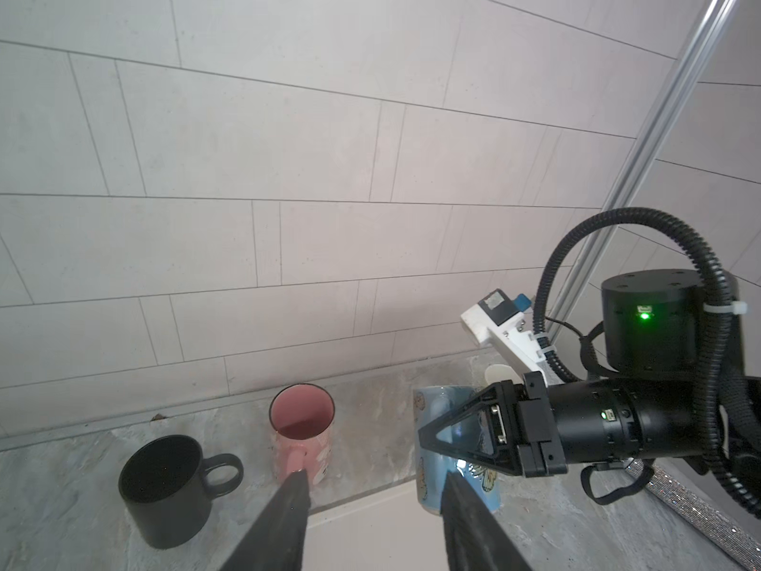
If the pink mug at (302,409) and the teal mug at (435,399) traded places in a tray, with the pink mug at (302,409) moving to where the teal mug at (435,399) is, which way in the image would the pink mug at (302,409) move, left or right?
Answer:
right
To get the teal mug at (435,399) farther from the gripper, should someone slide it left or right in the camera image?
Answer:
right
Suppose both were swapped for identical balls at the same spots. Which ball would appear larger, the teal mug at (435,399) or the pink mug at (302,409)?
Answer:
the teal mug
